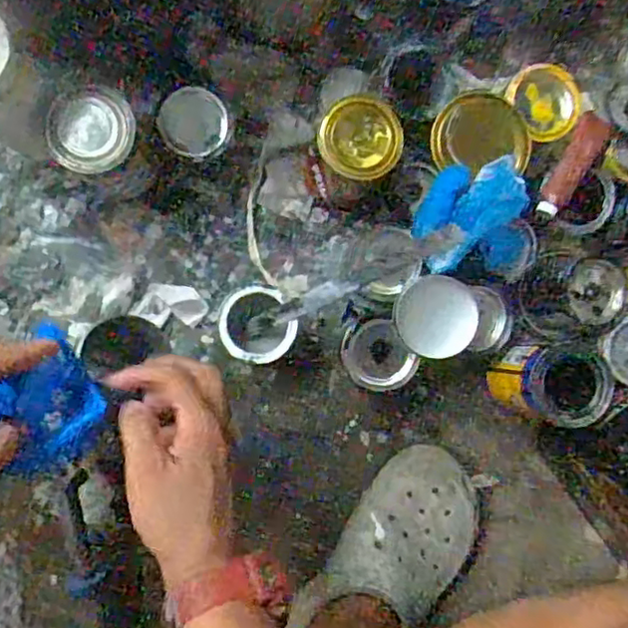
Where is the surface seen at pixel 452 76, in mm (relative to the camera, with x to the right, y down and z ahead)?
(144, -248, 684)

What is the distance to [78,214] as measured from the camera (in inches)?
26.65

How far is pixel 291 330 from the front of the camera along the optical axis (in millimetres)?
613

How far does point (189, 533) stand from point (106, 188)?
0.40m

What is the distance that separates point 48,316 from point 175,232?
155 millimetres

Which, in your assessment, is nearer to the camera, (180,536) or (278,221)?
(180,536)

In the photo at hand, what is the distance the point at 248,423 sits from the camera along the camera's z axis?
67.2cm

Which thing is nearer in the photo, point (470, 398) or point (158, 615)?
point (158, 615)

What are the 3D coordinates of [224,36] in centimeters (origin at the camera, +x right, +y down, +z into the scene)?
(-9.1, -28.2, 66.6)

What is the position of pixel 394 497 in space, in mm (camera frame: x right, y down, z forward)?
(80, 184, 655)

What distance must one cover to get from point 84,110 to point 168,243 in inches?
6.96

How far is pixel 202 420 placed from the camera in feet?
1.48

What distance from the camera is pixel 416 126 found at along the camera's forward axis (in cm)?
67.4

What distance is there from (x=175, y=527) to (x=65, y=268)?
35.8 centimetres

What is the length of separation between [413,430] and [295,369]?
0.14m

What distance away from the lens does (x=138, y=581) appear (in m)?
0.40

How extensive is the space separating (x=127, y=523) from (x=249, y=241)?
0.35 meters

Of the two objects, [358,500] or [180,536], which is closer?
[180,536]

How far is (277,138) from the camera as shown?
684mm

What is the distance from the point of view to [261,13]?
659 mm

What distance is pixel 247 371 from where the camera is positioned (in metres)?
0.68
